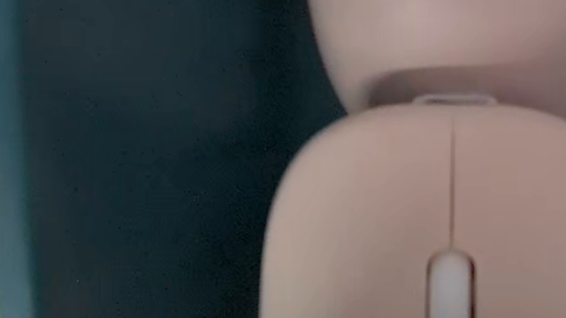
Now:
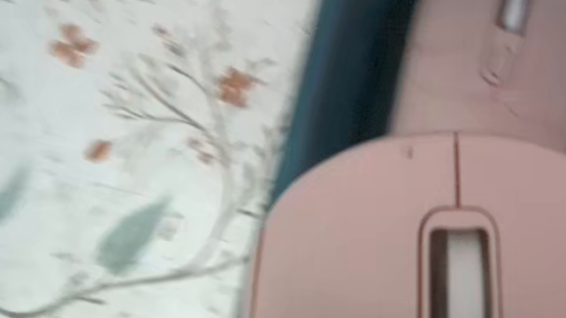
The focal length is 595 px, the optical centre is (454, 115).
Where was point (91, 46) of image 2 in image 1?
out of view
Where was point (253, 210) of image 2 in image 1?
hidden
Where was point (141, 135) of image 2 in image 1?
hidden
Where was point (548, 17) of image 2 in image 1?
out of view
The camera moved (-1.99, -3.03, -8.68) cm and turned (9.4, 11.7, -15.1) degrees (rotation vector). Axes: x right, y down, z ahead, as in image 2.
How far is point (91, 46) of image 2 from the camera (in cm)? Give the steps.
Match in image 1: out of view, so can't triangulate
Estimated depth ≈ 21.1 cm
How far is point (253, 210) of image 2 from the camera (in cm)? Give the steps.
Match in image 1: hidden, so can't triangulate
Estimated depth ≈ 20.9 cm
